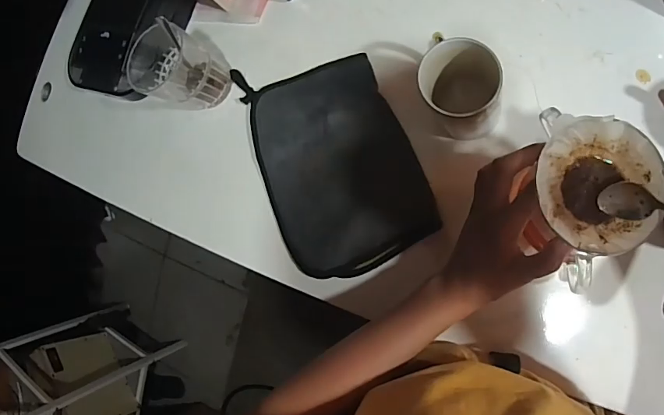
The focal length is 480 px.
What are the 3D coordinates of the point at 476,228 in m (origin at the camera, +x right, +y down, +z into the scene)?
(0.125, 0.018, 0.403)

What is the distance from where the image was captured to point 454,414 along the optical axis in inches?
12.42

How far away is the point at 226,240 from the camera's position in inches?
21.98

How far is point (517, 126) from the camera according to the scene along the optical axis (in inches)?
17.99

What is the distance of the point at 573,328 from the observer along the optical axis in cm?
42.7

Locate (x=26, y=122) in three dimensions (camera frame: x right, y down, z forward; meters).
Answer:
(-0.576, -0.170, 0.751)

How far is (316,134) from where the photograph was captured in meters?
0.53

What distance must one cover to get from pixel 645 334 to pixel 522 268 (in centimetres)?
18.4

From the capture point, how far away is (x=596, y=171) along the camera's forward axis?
312 millimetres

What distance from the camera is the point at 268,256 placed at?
1.753 feet

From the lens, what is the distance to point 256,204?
546mm

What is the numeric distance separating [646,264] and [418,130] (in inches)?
10.83

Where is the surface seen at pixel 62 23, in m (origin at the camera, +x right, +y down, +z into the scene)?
(-0.501, -0.338, 0.723)

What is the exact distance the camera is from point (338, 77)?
52.8 cm
